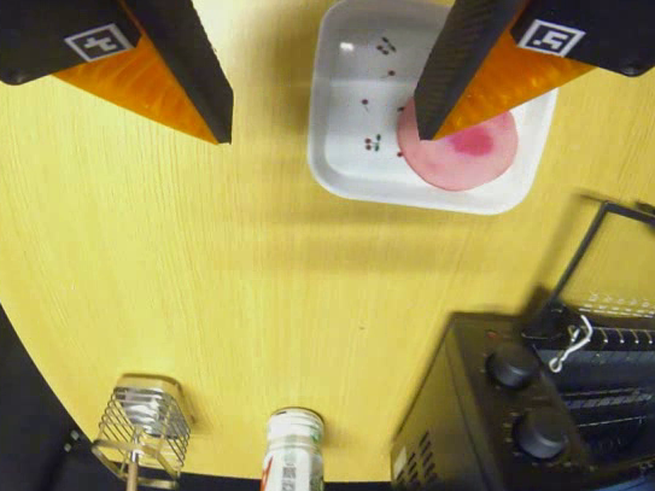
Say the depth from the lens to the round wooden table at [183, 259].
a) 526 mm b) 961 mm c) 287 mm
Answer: c) 287 mm
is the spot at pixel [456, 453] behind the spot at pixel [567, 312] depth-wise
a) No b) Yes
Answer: a) No
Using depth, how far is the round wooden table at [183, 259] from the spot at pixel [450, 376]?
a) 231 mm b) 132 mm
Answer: a) 231 mm
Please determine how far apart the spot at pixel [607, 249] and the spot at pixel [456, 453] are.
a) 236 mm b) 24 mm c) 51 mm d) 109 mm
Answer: a) 236 mm
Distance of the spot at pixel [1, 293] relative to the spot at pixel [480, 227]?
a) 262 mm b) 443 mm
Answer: b) 443 mm
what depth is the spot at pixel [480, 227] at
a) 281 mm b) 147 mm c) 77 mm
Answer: a) 281 mm
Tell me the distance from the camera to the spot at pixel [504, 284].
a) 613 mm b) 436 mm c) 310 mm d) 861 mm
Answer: c) 310 mm
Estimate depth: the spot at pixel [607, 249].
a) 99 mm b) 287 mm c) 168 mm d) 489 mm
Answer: b) 287 mm
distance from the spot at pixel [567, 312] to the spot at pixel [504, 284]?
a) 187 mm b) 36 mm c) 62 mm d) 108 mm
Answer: c) 62 mm
